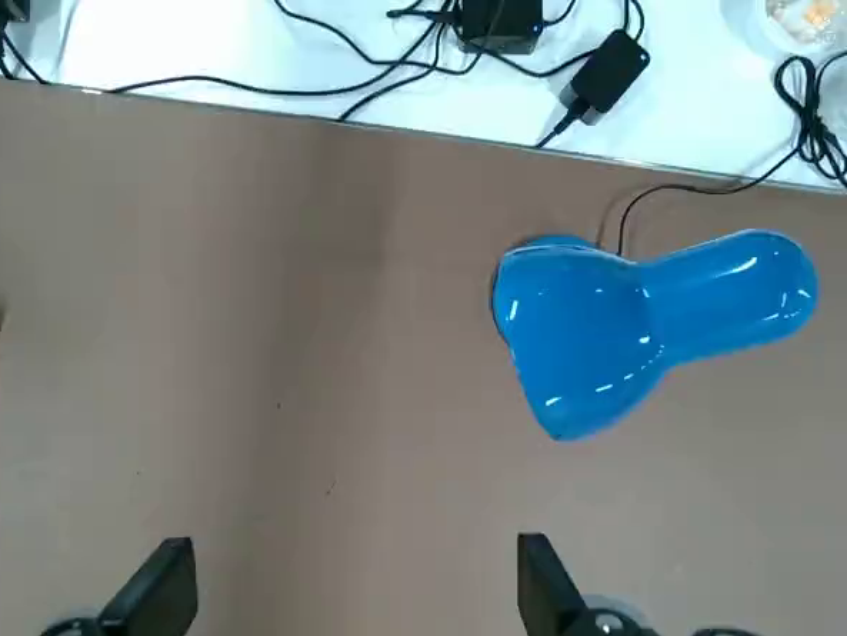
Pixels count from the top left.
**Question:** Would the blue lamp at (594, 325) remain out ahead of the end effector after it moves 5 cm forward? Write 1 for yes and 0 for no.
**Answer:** 1

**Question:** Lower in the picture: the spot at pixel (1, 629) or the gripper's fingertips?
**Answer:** the spot at pixel (1, 629)

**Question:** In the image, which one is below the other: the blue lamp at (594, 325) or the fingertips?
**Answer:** the fingertips

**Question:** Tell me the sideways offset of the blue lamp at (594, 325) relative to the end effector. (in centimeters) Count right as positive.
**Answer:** 10.3

